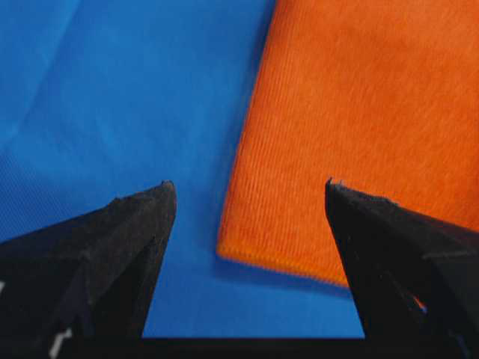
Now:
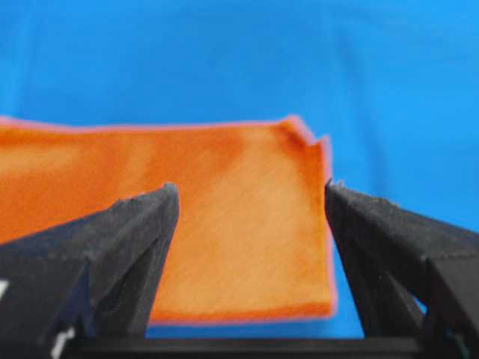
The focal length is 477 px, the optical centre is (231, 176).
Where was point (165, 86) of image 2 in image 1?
out of view
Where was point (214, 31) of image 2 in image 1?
out of view
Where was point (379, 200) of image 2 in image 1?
on the gripper
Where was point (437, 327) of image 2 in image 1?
on the gripper
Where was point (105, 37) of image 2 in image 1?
out of view
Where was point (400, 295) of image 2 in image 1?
on the gripper
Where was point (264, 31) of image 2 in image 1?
out of view
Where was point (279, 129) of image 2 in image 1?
out of view
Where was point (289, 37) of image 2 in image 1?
out of view
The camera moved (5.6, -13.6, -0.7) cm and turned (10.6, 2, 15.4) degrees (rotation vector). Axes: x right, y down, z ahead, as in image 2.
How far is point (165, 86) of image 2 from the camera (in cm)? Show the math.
Same point in image 1: out of view, so can't triangulate
Estimated depth ≈ 40.2 cm
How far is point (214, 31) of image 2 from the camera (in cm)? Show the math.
Same point in image 1: out of view, so can't triangulate
Estimated depth ≈ 43.1 cm
